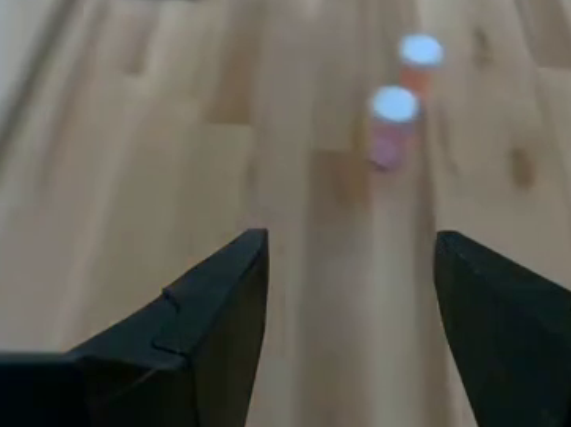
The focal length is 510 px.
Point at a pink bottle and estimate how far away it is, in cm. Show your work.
Location: (393, 104)
Endpoints: (371, 127), (410, 129)
Span in pixels = sqrt((410 - 371)^2 + (129 - 127)^2) = 39 px
True span ≈ 2.5 cm
Depth = focal length * true span / span in pixels = 510 * 2.5 / 39 = 32.7 cm
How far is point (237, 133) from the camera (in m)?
0.376
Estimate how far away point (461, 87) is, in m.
0.403
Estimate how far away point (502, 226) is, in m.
0.338
